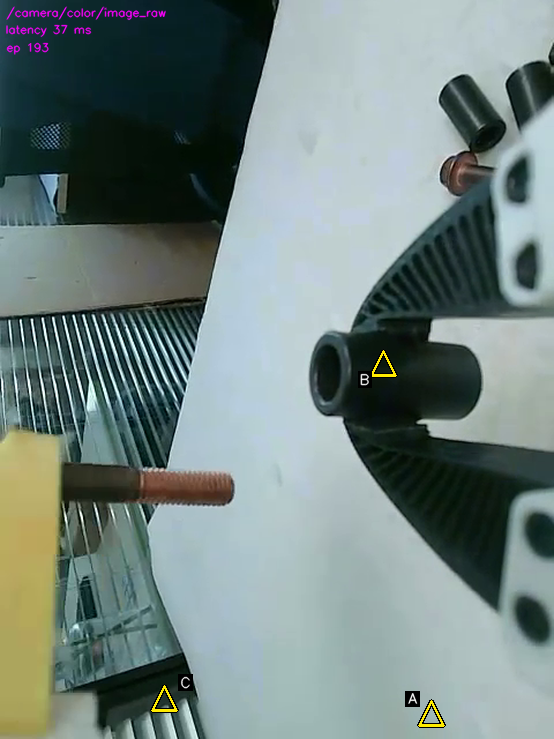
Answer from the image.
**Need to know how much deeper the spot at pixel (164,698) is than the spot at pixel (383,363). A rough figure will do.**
618 millimetres

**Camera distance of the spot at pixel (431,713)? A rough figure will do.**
297 millimetres

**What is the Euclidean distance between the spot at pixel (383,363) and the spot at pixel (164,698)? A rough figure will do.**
801 millimetres

